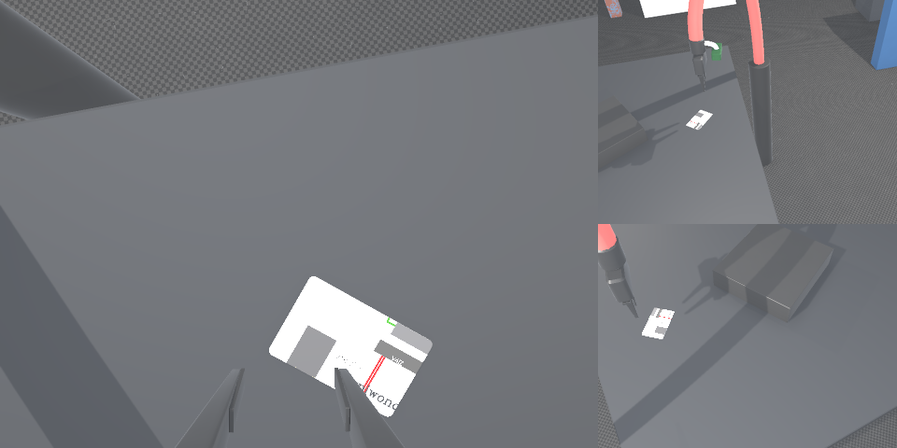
the depth at the card at pixel (351,343)? -> The card at pixel (351,343) sits about 23.8 cm away.
Say the depth of the point at (104,416). -> Looks like 23.6 cm.
depth check: the point at (349,10) vs the point at (59,71), which is farther -> Looks like the point at (349,10).
How much distance separates the camera from the point at (81,178)? -> Its depth is about 22.7 cm.
Going by depth from the camera, is the point at (86,11) the nearer one relative to the point at (99,173)? -> no
How far does the point at (17,343) lie from the point of view of this shot? -> Its depth is about 23.2 cm.
The card at pixel (351,343) from the point at (17,343), distance? -> About 19.6 cm apart.
